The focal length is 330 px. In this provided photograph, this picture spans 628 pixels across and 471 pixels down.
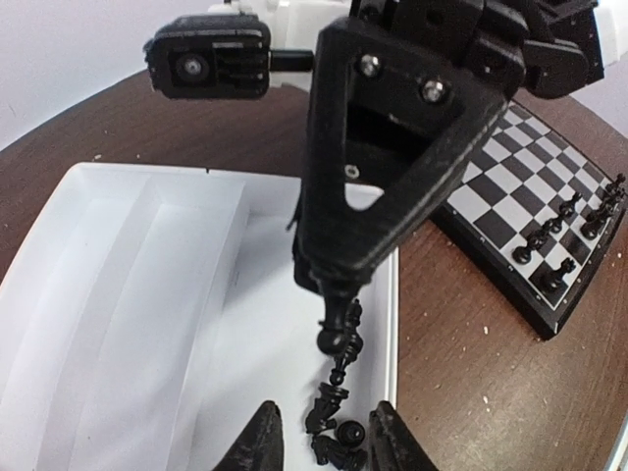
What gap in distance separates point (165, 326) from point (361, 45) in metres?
0.194

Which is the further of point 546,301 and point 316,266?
point 546,301

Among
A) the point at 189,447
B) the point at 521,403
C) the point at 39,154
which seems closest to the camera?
the point at 189,447

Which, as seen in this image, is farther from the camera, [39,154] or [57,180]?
[39,154]

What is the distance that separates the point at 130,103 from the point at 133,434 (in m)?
0.382

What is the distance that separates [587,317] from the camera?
21.8 cm

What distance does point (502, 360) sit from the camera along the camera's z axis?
19.8 centimetres

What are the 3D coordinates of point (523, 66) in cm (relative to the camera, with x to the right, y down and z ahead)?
(6.4, -5.7, 8.1)

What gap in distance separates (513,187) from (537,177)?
0.153ft

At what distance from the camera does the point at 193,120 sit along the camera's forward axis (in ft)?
1.081

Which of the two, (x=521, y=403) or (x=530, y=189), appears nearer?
(x=521, y=403)

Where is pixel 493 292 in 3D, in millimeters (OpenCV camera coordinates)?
(131, 37, 229)

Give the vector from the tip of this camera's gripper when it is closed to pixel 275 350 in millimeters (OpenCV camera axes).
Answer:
(-30, 12, 100)

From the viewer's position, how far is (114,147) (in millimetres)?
301

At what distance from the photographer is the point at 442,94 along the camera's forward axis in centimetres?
8.9

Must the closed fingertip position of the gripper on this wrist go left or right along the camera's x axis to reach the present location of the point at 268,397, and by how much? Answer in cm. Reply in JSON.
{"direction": "left", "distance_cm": 3.2}

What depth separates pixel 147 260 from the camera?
0.222 m

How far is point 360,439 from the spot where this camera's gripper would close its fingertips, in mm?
85

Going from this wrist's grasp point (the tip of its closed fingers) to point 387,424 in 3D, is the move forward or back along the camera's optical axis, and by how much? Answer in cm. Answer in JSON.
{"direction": "back", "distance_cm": 1.7}

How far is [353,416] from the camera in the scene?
6.75 inches

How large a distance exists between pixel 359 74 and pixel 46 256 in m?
0.263

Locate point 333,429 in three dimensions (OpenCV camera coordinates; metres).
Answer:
(0.006, 0.103, 0.165)

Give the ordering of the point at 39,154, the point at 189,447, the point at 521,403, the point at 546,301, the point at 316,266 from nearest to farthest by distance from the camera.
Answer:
the point at 316,266 → the point at 189,447 → the point at 521,403 → the point at 546,301 → the point at 39,154

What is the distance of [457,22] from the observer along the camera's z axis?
0.083 m

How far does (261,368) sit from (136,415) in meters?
0.085

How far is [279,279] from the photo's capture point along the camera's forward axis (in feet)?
0.728

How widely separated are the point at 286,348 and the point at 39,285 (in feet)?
0.666
